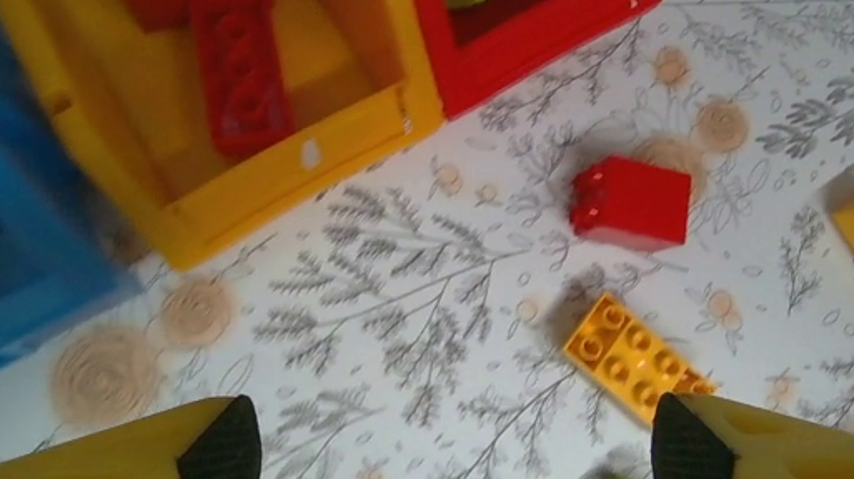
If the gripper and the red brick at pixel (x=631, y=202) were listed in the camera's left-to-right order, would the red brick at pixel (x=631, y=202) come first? no
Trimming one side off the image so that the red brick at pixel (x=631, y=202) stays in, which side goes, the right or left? left
